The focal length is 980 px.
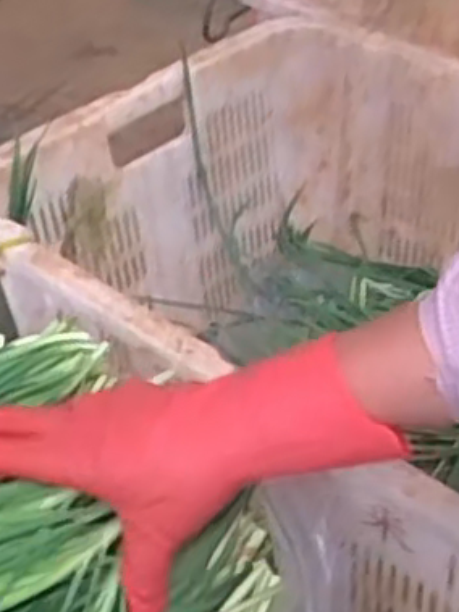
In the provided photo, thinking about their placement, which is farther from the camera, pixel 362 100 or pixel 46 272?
pixel 362 100

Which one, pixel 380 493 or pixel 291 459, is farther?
pixel 380 493

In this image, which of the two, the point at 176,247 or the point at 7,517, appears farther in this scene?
the point at 176,247

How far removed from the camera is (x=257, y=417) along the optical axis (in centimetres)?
46.6

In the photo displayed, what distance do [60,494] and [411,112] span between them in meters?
0.607

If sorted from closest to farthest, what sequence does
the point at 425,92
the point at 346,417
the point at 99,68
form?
1. the point at 346,417
2. the point at 425,92
3. the point at 99,68

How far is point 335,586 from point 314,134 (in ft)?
2.089

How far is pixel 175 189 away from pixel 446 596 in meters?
0.525

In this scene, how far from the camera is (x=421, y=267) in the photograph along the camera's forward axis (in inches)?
41.26

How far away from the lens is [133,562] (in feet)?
1.641

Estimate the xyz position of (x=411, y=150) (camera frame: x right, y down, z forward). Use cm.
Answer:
(18.3, -15.5, 99.6)

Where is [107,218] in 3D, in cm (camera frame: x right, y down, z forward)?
(-11.0, -7.8, 93.8)

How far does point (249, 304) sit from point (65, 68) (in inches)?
30.33

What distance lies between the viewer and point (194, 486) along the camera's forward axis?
1.559ft

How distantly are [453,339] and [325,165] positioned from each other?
2.198 ft

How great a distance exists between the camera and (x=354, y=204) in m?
1.074

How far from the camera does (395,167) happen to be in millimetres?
1020

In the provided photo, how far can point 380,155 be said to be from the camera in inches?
40.33

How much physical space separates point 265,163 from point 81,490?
63.5cm

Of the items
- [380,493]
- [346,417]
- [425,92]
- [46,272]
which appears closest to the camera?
[346,417]

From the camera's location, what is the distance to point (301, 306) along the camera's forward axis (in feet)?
3.262

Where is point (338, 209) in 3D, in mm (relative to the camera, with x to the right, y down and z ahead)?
(120, -105, 1089)

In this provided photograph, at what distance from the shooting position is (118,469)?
48.1 cm
